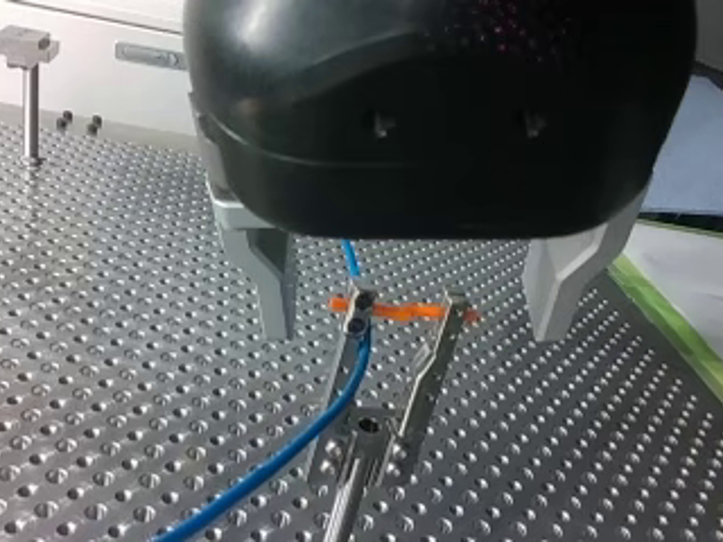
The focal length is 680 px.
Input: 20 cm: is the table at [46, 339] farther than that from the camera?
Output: Yes.
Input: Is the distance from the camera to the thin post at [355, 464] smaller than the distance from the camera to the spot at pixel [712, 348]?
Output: Yes.
